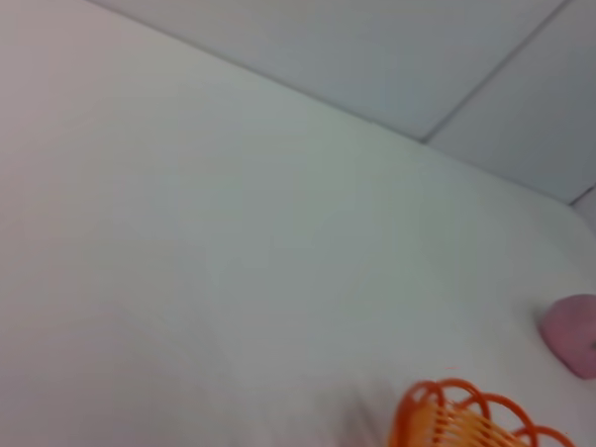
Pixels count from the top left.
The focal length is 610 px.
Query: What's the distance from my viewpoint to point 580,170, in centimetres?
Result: 79
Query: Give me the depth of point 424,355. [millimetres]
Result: 348
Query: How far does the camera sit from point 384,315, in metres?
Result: 0.35
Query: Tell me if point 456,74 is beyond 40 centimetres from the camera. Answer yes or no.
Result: yes
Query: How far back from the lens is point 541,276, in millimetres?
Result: 584
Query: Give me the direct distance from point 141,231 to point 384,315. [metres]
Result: 0.15
